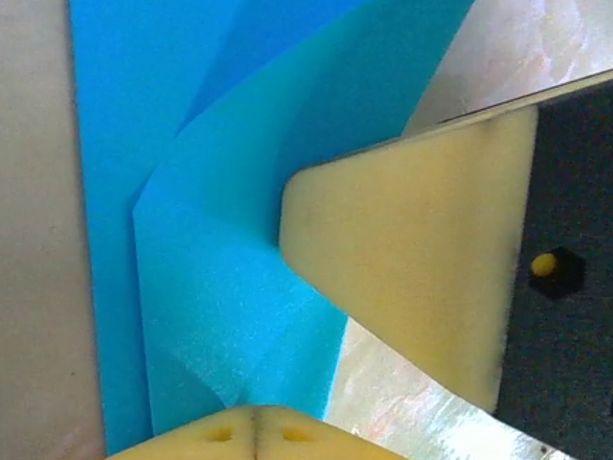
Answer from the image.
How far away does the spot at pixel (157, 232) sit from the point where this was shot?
Maybe 77 millimetres.
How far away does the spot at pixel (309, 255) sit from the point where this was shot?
Maybe 86 millimetres.
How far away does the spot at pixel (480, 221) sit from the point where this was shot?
Maybe 65 millimetres.
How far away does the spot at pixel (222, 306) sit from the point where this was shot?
Maybe 87 millimetres.
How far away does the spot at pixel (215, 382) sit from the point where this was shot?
Maybe 88 millimetres.
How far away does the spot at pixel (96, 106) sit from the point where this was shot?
Maybe 68 millimetres.
